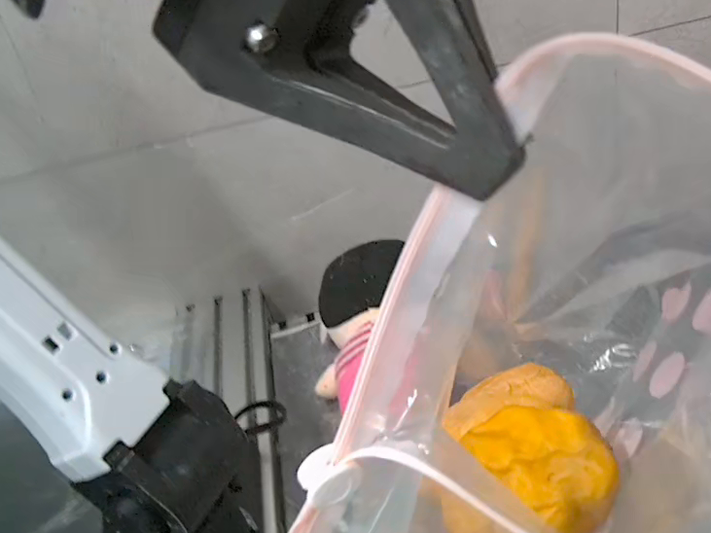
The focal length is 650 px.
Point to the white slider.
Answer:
(331, 483)

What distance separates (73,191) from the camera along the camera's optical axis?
706mm

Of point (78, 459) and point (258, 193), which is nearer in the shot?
point (78, 459)

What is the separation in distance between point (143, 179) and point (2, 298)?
1.037 ft

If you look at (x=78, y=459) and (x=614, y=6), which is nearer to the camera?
(x=78, y=459)

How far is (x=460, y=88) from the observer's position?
155mm

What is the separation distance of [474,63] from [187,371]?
59.2 cm

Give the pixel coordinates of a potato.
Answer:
(533, 459)

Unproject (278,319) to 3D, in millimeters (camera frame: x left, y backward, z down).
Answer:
(73, -771, 56)

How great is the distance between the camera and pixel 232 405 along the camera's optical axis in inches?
25.49

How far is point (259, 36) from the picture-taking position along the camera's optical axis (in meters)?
0.17

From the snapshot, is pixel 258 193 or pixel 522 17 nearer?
pixel 522 17

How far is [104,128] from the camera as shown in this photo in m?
0.68

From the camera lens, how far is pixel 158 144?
69.2 centimetres

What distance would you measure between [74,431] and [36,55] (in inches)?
14.02

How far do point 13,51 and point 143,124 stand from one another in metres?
0.10

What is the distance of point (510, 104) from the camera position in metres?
0.16

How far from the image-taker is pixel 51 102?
2.180 ft

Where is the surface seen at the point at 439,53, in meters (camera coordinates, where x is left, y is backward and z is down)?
(-0.021, -0.155, -0.046)

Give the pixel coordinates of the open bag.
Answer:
(693, 215)
